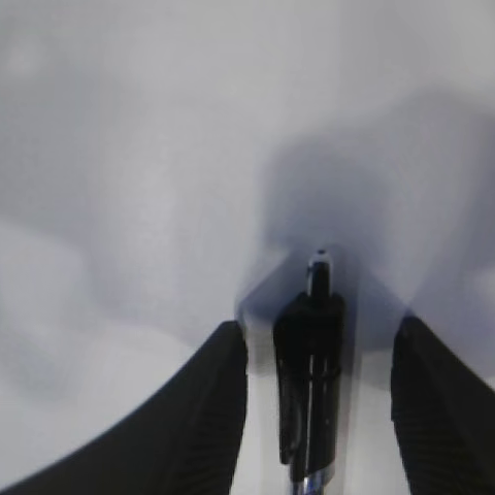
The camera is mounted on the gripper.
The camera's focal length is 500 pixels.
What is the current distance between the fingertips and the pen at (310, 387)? 1.2 cm.
